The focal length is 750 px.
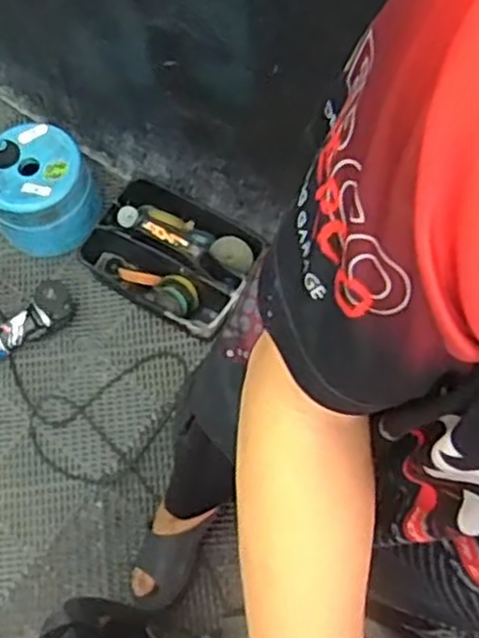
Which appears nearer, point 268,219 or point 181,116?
point 181,116

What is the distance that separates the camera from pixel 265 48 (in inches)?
39.39

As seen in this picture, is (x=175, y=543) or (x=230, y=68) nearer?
(x=230, y=68)

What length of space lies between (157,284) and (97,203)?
0.258m

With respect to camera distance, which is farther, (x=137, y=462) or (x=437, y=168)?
(x=137, y=462)

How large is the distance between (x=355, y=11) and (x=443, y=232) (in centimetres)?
76.0

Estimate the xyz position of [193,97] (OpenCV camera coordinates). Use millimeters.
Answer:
(-82, -397, 1336)

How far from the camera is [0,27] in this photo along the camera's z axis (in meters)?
1.600

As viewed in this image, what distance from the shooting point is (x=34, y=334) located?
1617 mm

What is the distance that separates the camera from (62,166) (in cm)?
160.5

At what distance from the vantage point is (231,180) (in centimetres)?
156.1

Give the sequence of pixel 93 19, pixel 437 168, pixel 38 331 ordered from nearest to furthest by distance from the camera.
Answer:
1. pixel 437 168
2. pixel 93 19
3. pixel 38 331

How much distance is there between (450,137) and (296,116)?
1.022 m

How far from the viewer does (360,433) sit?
1.256ft

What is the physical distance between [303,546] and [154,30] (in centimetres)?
102.9

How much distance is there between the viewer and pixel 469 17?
181 millimetres

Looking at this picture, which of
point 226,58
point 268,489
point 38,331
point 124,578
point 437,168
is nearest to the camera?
point 437,168

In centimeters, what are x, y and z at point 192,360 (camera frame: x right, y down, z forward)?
(-10.3, 9.0, 165.4)

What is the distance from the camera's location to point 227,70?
119.2cm

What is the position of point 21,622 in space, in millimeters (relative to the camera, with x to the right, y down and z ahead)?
(-419, 582, 1447)

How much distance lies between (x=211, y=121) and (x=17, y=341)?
62.7 cm

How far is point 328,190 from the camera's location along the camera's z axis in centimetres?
28.2

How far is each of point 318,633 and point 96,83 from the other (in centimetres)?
132.9
